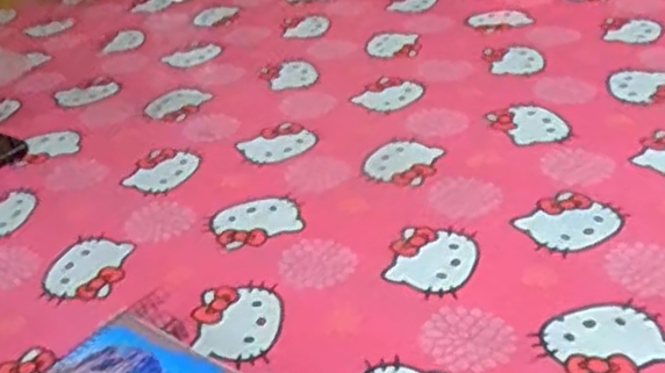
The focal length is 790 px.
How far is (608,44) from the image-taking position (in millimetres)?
965

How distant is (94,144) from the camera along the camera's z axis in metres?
0.903

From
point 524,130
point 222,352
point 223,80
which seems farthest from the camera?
point 223,80

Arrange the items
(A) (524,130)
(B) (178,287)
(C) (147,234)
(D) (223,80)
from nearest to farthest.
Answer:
(B) (178,287) < (C) (147,234) < (A) (524,130) < (D) (223,80)

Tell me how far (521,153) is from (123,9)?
0.757 m

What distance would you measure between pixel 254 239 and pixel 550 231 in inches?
10.07

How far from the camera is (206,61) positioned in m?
1.072

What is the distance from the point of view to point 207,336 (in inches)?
24.03

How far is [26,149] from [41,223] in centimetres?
15.0

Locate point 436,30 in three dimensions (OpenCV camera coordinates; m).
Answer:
(0.141, -0.211, 1.063)

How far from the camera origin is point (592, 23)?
102.7 centimetres

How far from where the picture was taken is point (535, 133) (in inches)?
31.97

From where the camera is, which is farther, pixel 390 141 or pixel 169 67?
pixel 169 67

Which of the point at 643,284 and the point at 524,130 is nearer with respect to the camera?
the point at 643,284

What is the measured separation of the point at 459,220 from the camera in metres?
0.699

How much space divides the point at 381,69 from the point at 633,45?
306mm

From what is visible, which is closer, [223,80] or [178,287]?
[178,287]

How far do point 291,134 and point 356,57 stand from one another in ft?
0.649

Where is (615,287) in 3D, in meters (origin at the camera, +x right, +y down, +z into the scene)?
(0.213, 0.076, 0.608)

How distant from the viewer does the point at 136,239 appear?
0.731m

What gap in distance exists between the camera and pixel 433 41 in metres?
1.039

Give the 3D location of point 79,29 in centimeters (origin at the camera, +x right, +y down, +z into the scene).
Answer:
(-39.8, -24.7, 122.5)

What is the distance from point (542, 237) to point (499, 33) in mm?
444
